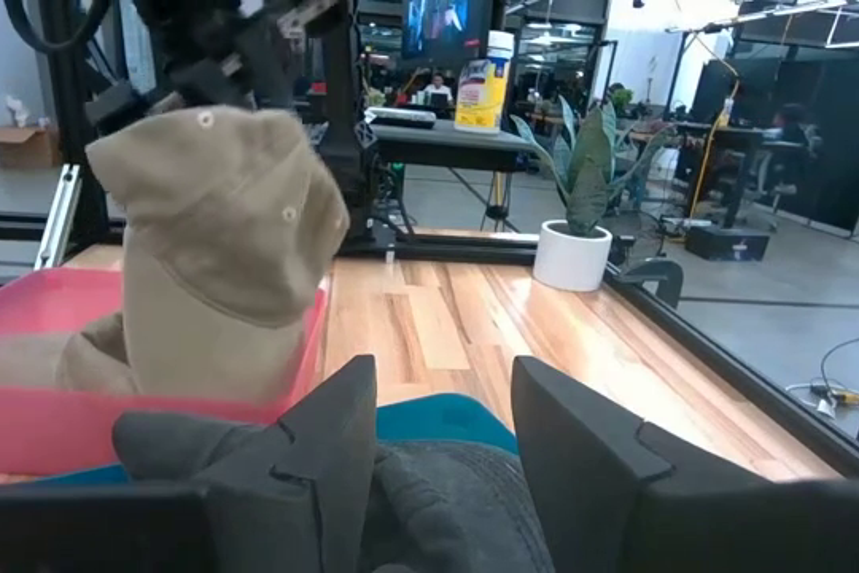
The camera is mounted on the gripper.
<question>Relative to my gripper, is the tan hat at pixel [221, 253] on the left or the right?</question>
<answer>Left.</answer>
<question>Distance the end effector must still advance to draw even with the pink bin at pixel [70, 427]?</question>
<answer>Approximately 15.2 cm.</answer>
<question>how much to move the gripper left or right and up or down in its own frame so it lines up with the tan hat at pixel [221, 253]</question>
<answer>10.5 cm left, then 2.3 cm down.</answer>
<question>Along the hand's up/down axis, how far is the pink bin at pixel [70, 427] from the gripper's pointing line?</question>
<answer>12.3 cm down.</answer>
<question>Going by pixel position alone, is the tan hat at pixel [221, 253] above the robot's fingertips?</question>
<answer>Yes.</answer>
